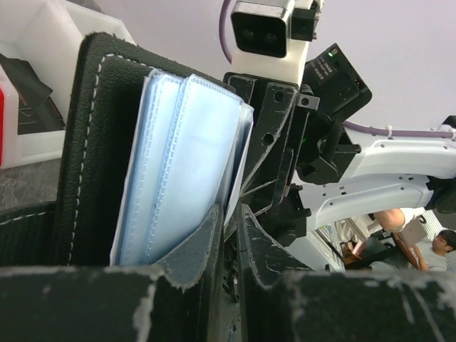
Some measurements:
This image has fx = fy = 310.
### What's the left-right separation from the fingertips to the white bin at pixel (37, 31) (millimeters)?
My estimate is 229 millimeters to the left.

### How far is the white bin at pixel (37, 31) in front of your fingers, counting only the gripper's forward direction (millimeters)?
I'd say 278 millimeters.

